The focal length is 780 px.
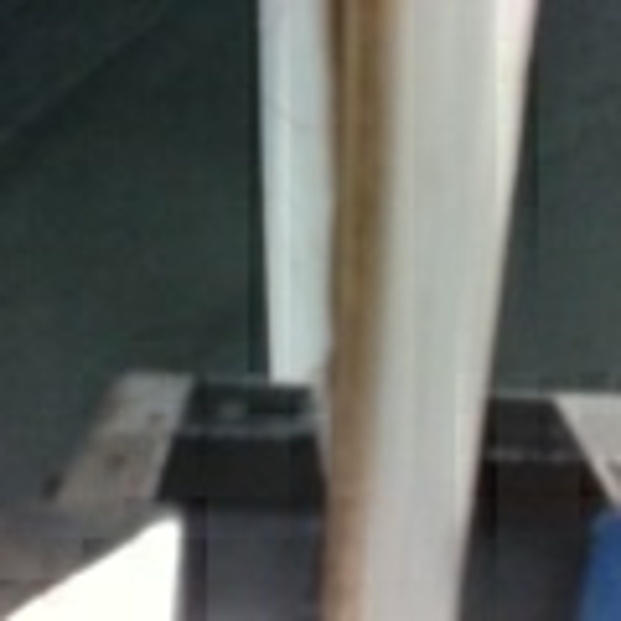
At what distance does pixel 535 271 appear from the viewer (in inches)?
20.15

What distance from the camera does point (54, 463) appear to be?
1.943 ft

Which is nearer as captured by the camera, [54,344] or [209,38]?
[209,38]

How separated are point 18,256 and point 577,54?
0.357m

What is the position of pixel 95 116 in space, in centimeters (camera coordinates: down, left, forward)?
(-12.6, 13.8, 45.6)

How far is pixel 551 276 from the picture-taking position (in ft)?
1.688

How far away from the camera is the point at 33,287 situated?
0.515m

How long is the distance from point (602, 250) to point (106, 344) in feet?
1.102

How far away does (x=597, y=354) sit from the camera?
550mm

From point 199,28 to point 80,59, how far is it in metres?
0.069

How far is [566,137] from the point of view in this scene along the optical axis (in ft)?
1.521

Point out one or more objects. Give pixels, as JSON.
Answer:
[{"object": "book", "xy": [426, 261]}]

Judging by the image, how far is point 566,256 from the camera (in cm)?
50.6

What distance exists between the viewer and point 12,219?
48.9 cm

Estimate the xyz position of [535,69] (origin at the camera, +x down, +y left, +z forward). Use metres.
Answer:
(-0.148, -0.111, 0.442)

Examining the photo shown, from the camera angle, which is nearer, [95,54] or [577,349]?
[95,54]

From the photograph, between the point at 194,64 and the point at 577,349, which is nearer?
the point at 194,64

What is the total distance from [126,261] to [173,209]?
0.050 m
